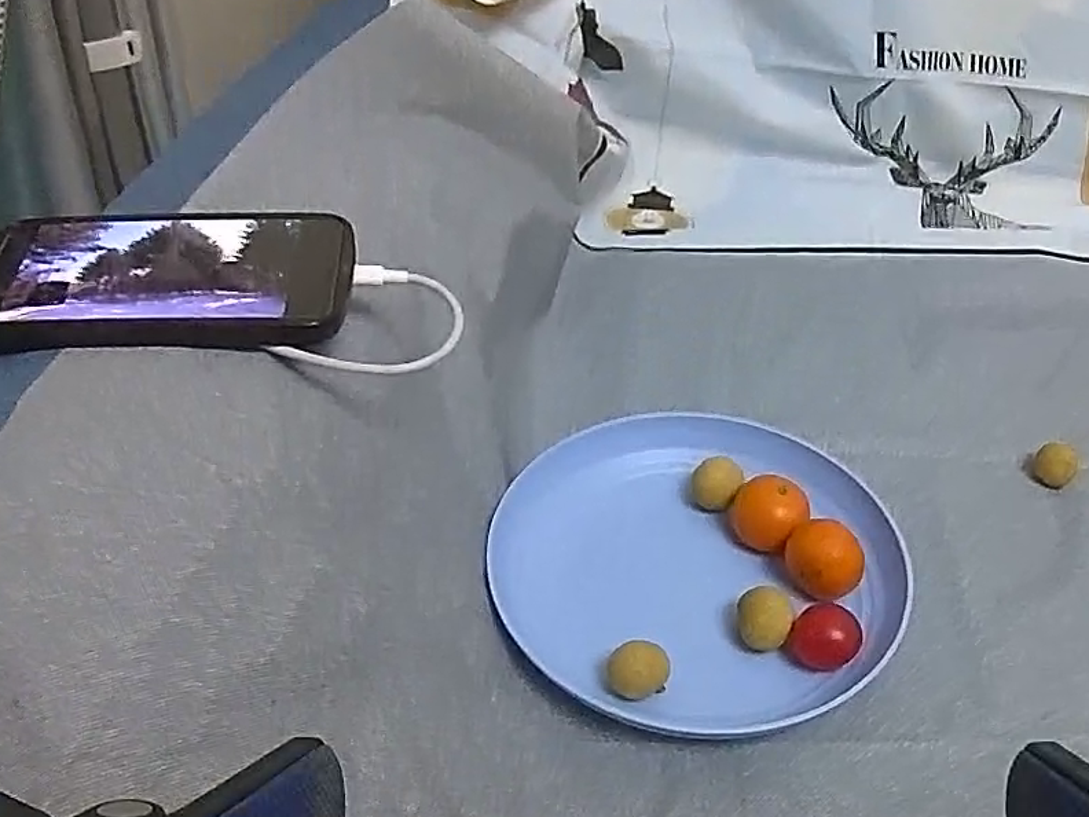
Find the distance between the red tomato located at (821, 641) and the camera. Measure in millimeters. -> Its depth is about 443 millimeters.
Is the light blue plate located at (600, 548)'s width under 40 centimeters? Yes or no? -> Yes
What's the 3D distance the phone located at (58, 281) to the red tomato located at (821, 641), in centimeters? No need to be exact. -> 35 centimeters or so.
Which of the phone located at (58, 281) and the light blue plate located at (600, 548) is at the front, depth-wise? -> It looks like the phone is nearer.
